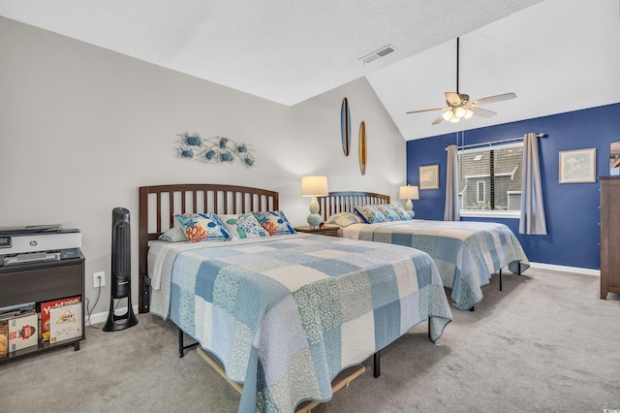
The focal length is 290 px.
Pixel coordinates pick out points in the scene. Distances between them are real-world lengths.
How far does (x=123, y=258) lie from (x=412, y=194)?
487 cm

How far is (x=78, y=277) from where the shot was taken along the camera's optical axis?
204cm

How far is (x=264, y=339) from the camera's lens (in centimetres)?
114

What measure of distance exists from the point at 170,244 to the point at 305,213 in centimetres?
215

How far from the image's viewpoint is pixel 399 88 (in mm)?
5125

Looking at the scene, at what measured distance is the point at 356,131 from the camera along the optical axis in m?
5.04

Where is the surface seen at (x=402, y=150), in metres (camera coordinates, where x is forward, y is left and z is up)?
(6.16, -1.96, 1.18)

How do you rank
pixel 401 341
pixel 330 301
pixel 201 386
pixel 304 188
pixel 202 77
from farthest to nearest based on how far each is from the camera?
pixel 304 188 → pixel 202 77 → pixel 401 341 → pixel 201 386 → pixel 330 301

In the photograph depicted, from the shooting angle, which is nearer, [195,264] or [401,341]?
[195,264]

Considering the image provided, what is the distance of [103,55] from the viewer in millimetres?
2543

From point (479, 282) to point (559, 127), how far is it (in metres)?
3.22

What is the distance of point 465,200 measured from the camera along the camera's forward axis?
5.52m

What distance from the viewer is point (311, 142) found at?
4.29m

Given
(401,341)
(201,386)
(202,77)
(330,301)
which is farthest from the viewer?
(202,77)

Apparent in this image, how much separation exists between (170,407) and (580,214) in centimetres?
532

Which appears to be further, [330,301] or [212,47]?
[212,47]

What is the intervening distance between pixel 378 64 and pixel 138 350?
10.1 ft

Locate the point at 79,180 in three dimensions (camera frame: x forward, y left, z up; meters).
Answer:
(2.42, 1.92, 0.21)

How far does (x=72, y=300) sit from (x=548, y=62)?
5621 millimetres

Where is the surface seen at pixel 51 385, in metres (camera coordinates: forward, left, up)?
(1.64, 1.45, -1.01)

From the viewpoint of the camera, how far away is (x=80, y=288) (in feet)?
6.69

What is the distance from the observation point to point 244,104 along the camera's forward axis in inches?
136

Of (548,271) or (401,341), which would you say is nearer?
(401,341)
